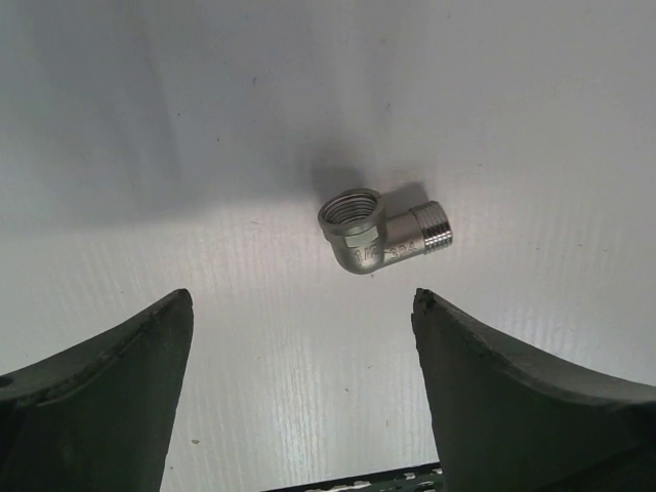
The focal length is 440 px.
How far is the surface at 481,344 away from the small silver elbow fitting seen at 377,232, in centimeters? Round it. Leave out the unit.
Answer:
8
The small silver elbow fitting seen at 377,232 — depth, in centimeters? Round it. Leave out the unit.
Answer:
17
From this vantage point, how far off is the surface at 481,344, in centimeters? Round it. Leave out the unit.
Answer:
10
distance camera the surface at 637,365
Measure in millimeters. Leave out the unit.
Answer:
253
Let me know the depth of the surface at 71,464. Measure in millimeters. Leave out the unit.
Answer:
71
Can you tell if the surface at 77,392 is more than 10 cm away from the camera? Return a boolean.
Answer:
false
